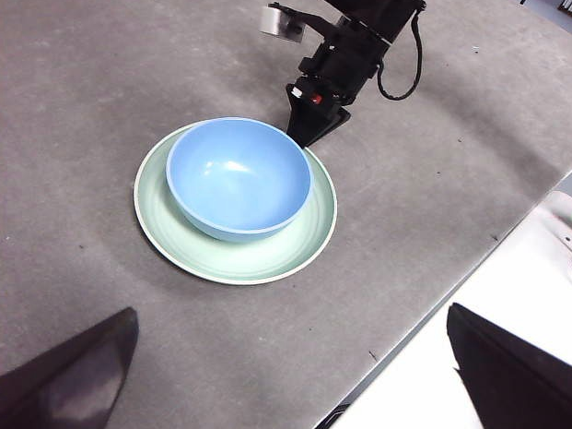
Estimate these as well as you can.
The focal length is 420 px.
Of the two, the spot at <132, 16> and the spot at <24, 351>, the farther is the spot at <132, 16>.
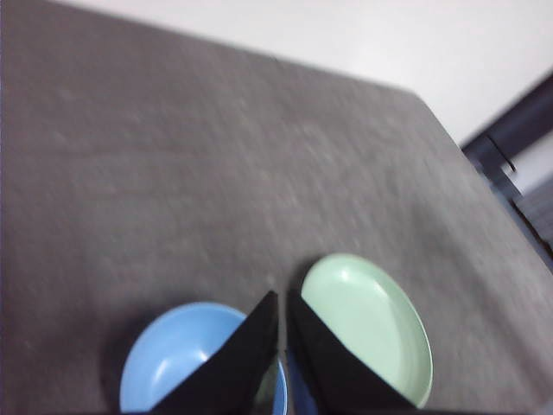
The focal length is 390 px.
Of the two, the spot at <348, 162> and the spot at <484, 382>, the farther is the spot at <348, 162>.
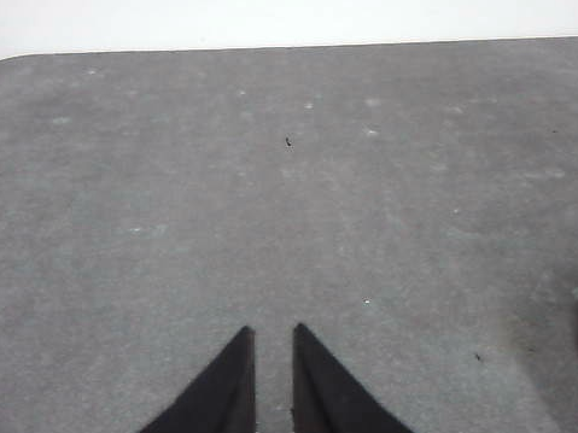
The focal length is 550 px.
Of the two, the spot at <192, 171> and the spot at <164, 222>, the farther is the spot at <192, 171>.
